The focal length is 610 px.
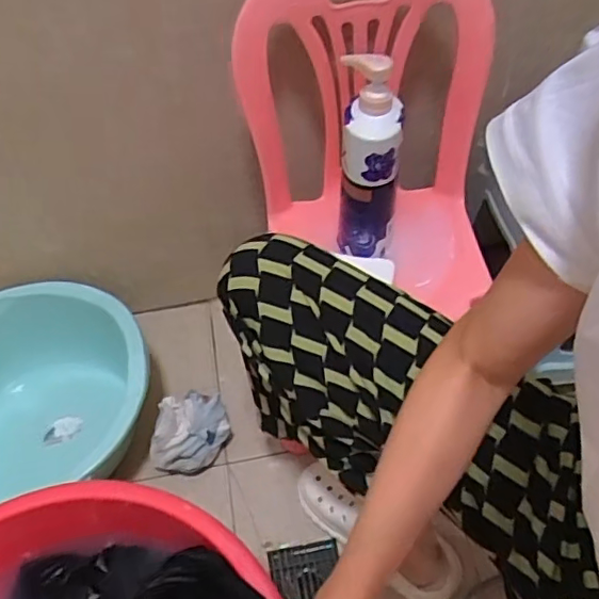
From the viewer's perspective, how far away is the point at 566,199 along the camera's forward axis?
0.335 metres

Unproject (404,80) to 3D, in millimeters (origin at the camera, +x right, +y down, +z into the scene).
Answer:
(138, -289, 799)

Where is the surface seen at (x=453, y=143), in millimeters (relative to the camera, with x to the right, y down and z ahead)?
(214, -217, 842)

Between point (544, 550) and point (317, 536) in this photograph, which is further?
point (317, 536)

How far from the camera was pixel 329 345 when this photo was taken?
569 millimetres

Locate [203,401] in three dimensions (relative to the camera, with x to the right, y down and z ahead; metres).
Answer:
(-0.145, 0.153, 0.911)

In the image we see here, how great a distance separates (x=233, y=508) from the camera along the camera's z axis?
893 mm

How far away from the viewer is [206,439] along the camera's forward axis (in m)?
0.897

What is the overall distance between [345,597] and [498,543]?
0.585ft

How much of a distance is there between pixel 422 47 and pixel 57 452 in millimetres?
796

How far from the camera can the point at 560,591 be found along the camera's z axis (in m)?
0.500

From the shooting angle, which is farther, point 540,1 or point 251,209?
point 251,209

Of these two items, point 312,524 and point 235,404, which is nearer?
point 312,524

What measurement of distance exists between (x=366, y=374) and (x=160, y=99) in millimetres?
490

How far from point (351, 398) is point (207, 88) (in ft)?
1.600

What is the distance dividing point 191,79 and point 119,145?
0.146 metres

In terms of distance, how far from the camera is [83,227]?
0.964 meters

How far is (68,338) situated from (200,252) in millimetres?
259

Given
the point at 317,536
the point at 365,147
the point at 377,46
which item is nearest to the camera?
the point at 365,147

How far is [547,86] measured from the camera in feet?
1.112

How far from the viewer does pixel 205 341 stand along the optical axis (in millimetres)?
1073

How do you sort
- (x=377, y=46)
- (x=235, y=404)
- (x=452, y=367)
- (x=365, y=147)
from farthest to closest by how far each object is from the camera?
(x=235, y=404)
(x=377, y=46)
(x=365, y=147)
(x=452, y=367)

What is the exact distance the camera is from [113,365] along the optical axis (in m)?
1.017
